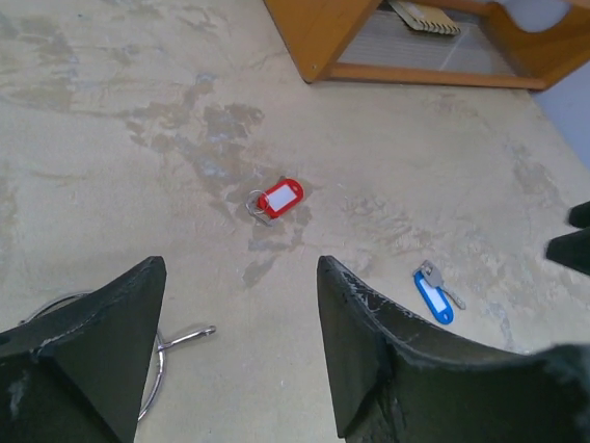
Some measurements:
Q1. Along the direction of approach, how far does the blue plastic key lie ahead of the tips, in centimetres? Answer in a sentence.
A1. The forward distance from the fingertips along the tool axis to the blue plastic key is 8.7 centimetres.

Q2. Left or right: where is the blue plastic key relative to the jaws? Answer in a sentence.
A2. To grasp the blue plastic key, the jaws have to slide right.

